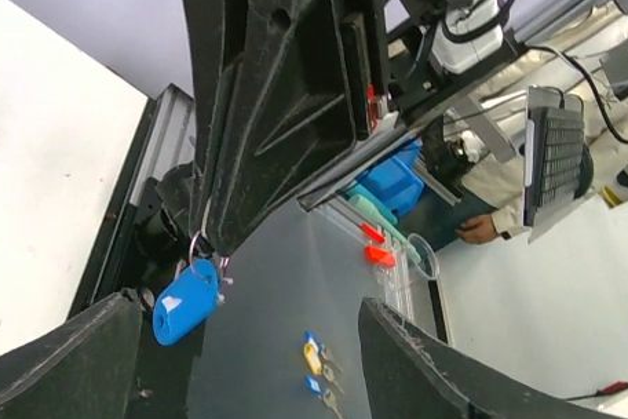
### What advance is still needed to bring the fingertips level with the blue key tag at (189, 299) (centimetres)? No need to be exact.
3 centimetres.

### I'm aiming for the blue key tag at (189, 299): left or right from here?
Left.

